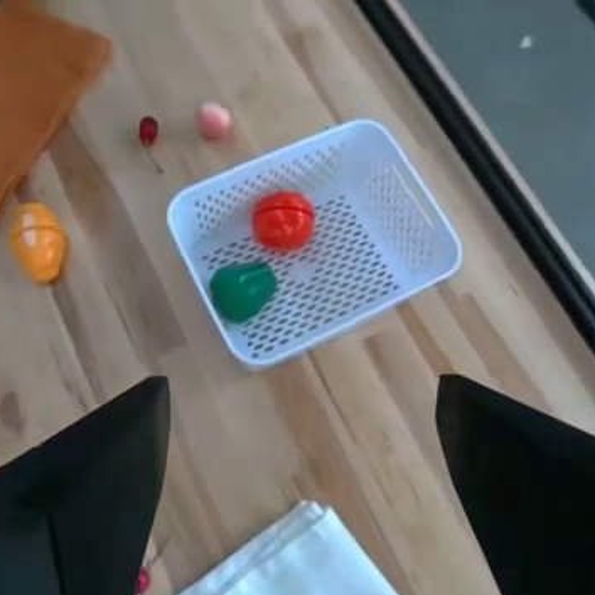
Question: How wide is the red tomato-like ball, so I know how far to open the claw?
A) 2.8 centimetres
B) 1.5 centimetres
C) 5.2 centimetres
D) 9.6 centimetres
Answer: C

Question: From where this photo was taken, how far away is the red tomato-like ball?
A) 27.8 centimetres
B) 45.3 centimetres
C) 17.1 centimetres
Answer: B

